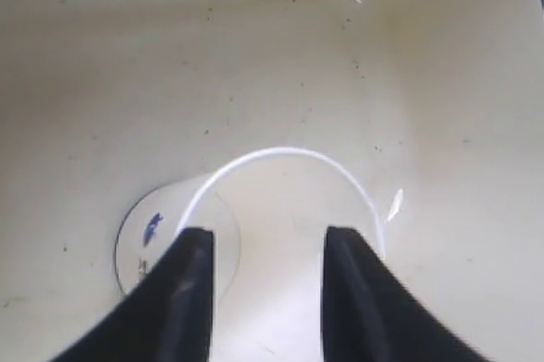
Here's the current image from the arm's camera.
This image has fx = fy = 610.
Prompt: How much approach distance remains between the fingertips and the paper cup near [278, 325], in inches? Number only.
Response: 3.1

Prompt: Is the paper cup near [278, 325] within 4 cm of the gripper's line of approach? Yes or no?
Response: No

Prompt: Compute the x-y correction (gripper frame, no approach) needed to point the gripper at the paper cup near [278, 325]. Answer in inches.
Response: right: 0.1; down: 3.1

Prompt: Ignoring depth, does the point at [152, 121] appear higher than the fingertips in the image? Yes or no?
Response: Yes

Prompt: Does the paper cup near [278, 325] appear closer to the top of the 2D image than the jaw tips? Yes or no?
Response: No

